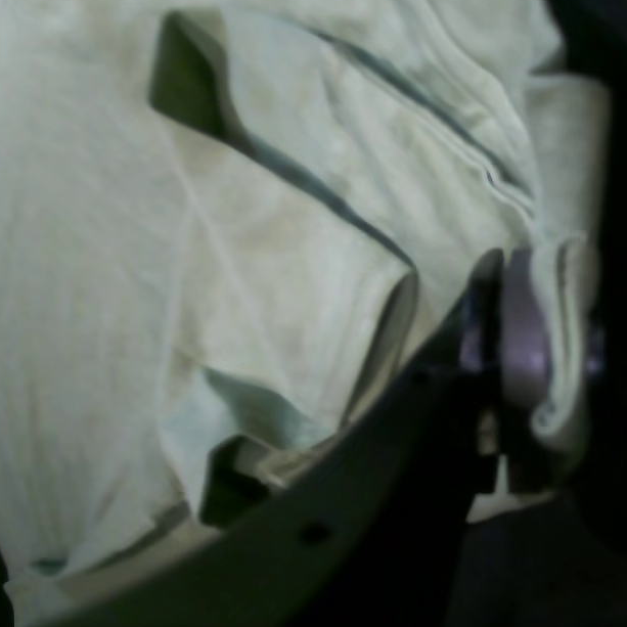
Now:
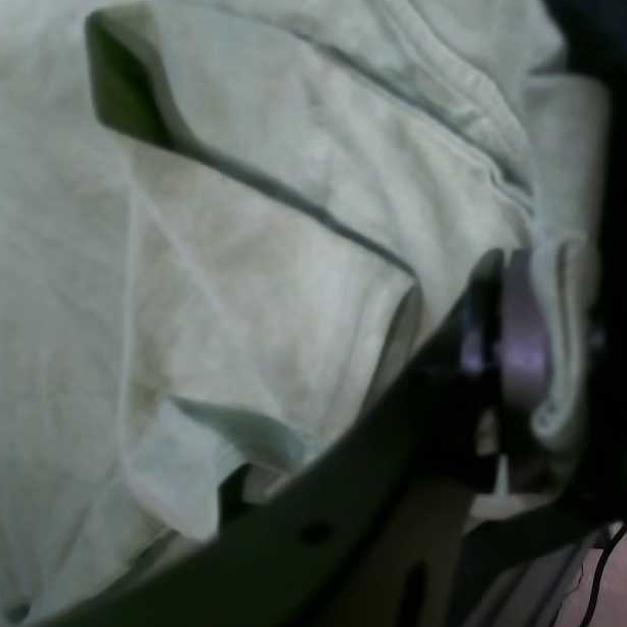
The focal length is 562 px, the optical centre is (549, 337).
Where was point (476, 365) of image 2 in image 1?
on the gripper
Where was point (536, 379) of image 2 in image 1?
moved
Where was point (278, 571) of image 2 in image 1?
on the gripper
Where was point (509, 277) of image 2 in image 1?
on the gripper
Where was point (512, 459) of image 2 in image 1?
on the gripper
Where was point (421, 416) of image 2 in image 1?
on the gripper
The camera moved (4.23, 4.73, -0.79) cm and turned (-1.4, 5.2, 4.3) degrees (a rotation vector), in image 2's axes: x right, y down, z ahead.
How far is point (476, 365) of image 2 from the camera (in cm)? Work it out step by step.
Same point in image 1: it moves with the camera, so can't triangulate
Depth ≈ 8.6 cm
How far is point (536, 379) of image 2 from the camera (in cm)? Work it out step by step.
Same point in image 1: it moved, so can't triangulate
Depth ≈ 9.0 cm
